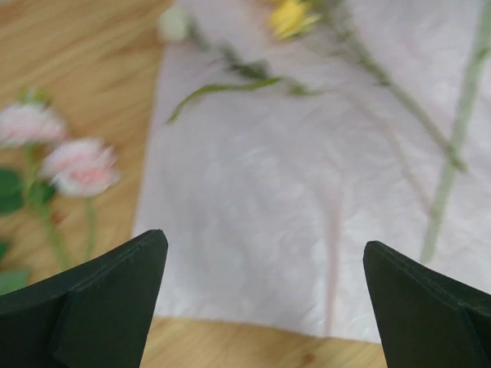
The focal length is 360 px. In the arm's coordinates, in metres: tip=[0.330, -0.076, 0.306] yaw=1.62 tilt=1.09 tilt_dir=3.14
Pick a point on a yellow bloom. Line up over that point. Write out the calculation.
Yellow bloom: at (293, 20)
Spot straight below the gripper: (237, 265)
Gap right in the image: about 0.058 m
Gap up in the image: about 0.313 m
Image right, in the arm's axes = (cos(yaw), sin(yaw)) = (cos(1.62), sin(1.62)) = (-0.049, 0.999)
Image up, in the arm's axes = (-sin(yaw), cos(yaw)) = (-0.999, -0.049)
Move = gap right * image right + gap up * image up = 0.058 * (-0.049, 0.999) + 0.313 * (-0.999, -0.049) = (-0.316, 0.043) m
Target = tip + move = (0.330, -0.076) + (-0.316, 0.043) = (0.014, -0.033) m
Distance to move = sqrt((-0.316)^2 + 0.043^2) = 0.319 m
Lined up before the move (within 0.02 m)? 0.319 >= 0.02, so no
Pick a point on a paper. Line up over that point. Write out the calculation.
Paper: at (288, 178)
Spot straight below the gripper: (237, 265)
Gap right in the image: about 0.059 m
Gap up in the image: about 0.109 m
Image right, in the arm's axes = (cos(yaw), sin(yaw)) = (cos(1.62), sin(1.62)) = (-0.049, 0.999)
Image up, in the arm's axes = (-sin(yaw), cos(yaw)) = (-0.999, -0.049)
Move = gap right * image right + gap up * image up = 0.059 * (-0.049, 0.999) + 0.109 * (-0.999, -0.049) = (-0.112, 0.054) m
Target = tip + move = (0.330, -0.076) + (-0.112, 0.054) = (0.218, -0.022) m
Distance to move = sqrt((-0.112)^2 + 0.054^2) = 0.124 m
Lined up before the move (within 0.02 m)? 0.124 >= 0.02, so no
